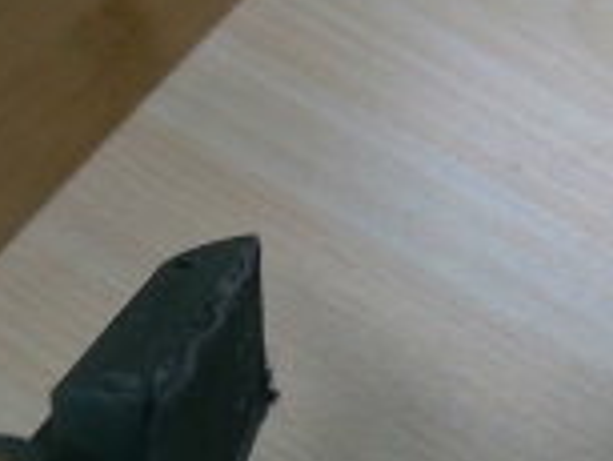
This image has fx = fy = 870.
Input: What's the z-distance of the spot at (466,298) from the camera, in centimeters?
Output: about 12.5 centimeters
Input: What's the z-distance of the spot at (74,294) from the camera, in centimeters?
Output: about 13.6 centimeters
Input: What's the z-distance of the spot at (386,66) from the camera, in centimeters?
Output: about 14.6 centimeters
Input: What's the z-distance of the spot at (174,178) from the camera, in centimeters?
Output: about 14.2 centimeters
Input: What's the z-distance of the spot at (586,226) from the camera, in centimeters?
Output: about 12.7 centimeters
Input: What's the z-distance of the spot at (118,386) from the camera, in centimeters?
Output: about 6.8 centimeters
